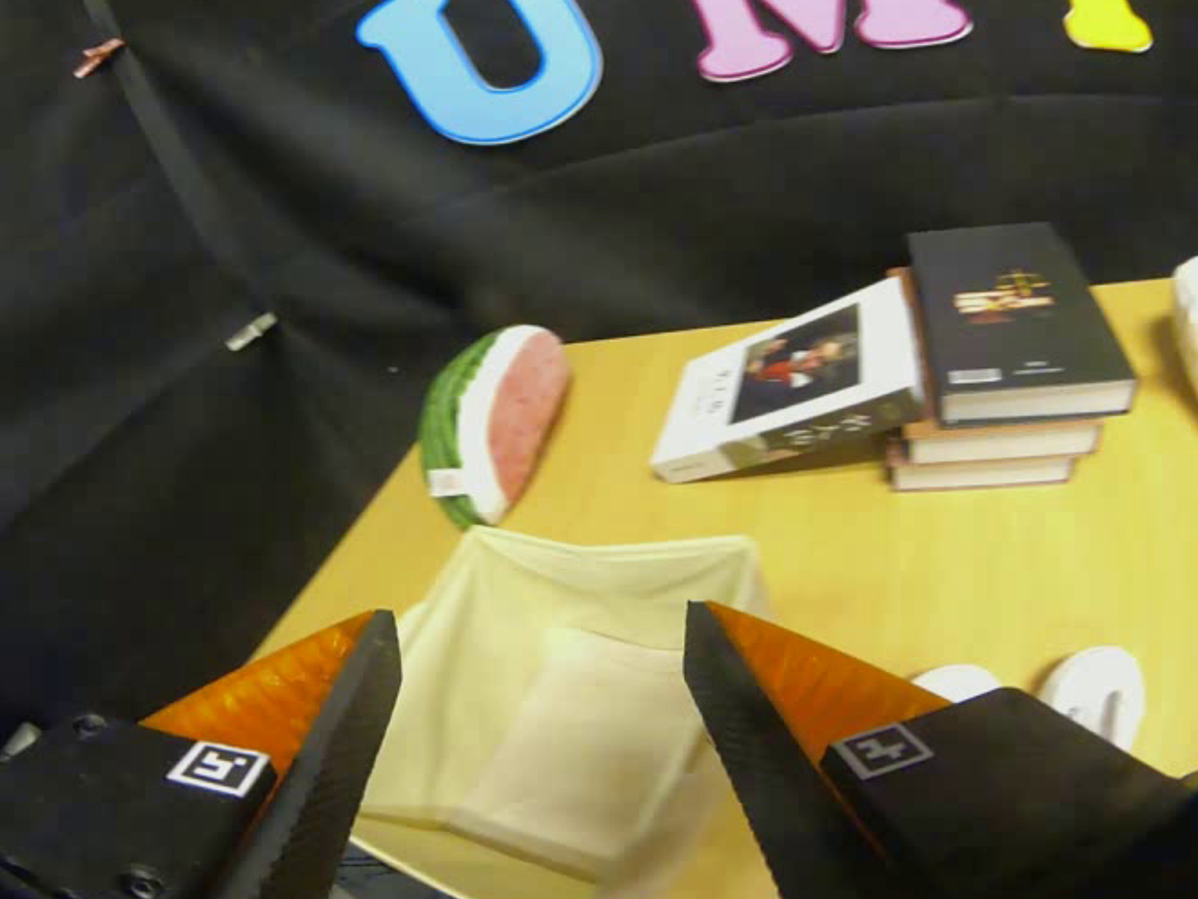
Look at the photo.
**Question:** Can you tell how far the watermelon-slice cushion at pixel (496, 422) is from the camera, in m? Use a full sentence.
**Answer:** From the lens, the watermelon-slice cushion at pixel (496, 422) is about 0.614 m away.

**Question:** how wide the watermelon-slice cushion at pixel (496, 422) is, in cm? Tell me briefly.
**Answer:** The watermelon-slice cushion at pixel (496, 422) is roughly 14.4 cm across.

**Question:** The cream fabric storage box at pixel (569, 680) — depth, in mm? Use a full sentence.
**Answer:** Seen from the camera, the cream fabric storage box at pixel (569, 680) lies at a depth of 399 mm.

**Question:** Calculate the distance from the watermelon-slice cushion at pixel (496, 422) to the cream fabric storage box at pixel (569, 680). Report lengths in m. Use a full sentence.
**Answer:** The straight-line distance between the watermelon-slice cushion at pixel (496, 422) and the cream fabric storage box at pixel (569, 680) is 0.309 m.

